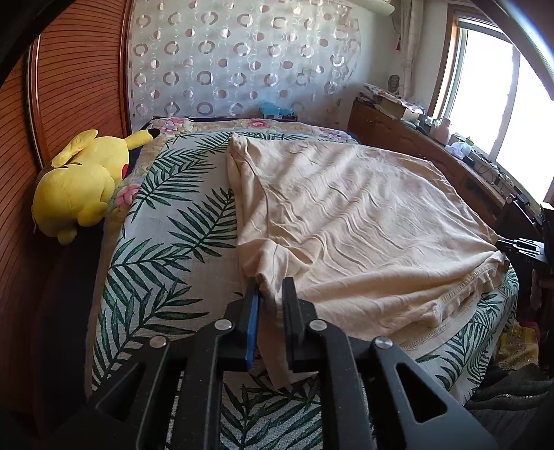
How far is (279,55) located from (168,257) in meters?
2.13

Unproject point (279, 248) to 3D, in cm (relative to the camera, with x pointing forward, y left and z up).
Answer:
(14.9, -0.5, -1.1)

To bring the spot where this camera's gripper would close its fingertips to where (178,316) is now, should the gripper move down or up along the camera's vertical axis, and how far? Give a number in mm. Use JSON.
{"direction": "down", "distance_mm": 25}

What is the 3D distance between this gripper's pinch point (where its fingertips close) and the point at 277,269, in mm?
13

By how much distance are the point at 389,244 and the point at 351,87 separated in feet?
7.65

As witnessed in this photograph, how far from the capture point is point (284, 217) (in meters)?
0.20

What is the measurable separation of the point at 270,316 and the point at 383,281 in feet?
0.32

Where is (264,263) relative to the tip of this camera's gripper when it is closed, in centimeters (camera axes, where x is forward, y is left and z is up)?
(-0.3, 0.4, 1.7)

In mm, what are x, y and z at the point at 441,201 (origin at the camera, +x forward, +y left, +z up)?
(294, -306, 57)

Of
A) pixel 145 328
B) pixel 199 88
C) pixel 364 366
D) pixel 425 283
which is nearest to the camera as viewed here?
pixel 364 366

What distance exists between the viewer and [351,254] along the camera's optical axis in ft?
0.60

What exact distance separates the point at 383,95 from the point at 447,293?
208.4cm

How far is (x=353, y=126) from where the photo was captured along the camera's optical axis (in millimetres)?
2017

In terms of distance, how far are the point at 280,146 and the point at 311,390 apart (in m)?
0.33

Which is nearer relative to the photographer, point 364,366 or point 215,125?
point 364,366

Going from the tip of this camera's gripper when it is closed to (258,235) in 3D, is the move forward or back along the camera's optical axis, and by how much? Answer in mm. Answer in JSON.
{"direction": "forward", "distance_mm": 49}

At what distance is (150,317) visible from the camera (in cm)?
12.7

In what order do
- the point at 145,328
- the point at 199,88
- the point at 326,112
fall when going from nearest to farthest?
the point at 145,328 < the point at 199,88 < the point at 326,112

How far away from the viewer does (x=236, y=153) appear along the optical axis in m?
0.28

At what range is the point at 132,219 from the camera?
0.19 meters

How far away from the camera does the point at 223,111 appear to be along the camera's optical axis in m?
1.77

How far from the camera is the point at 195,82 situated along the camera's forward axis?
1503 mm

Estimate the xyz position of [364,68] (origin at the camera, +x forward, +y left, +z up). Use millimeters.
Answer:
(1622, -991, 1763)

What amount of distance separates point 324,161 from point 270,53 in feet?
6.28

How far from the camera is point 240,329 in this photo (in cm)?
7.5

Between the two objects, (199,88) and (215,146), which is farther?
(199,88)

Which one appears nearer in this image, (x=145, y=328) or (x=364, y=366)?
(x=364, y=366)
